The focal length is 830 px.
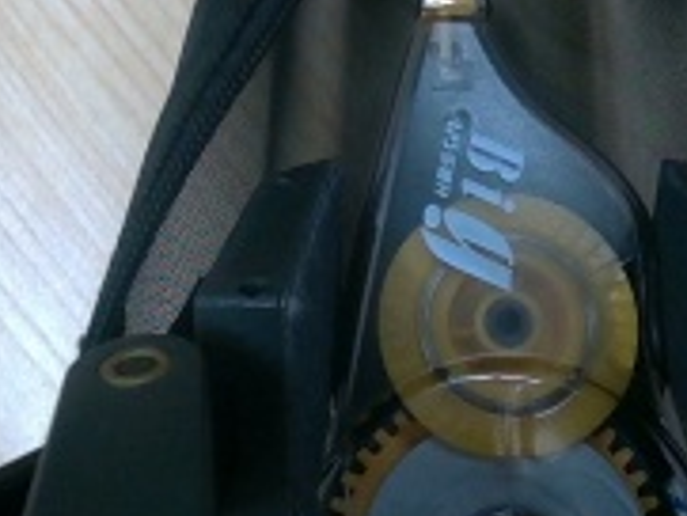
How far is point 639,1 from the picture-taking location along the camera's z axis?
0.160 metres

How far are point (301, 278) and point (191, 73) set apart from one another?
0.111 feet

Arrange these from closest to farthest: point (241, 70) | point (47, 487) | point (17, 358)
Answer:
1. point (47, 487)
2. point (241, 70)
3. point (17, 358)

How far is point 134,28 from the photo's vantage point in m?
0.175

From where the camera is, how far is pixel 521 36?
16.5cm

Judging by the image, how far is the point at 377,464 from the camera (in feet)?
0.271

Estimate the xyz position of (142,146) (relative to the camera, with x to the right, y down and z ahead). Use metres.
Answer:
(-0.041, -0.023, 0.171)

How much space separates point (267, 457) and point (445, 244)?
0.094ft

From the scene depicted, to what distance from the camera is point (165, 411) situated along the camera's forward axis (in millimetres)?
65

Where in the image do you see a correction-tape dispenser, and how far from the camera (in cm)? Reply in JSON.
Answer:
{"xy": [495, 309], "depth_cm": 8.5}

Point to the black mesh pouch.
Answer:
[241,62]

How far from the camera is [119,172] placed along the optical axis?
17.0 cm

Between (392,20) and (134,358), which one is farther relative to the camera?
(392,20)

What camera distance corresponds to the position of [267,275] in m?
0.075

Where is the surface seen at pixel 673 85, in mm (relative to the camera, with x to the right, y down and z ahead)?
(66, -35, 158)

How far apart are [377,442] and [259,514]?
14 millimetres

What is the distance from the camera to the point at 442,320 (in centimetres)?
8.5

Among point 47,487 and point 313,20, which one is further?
point 313,20
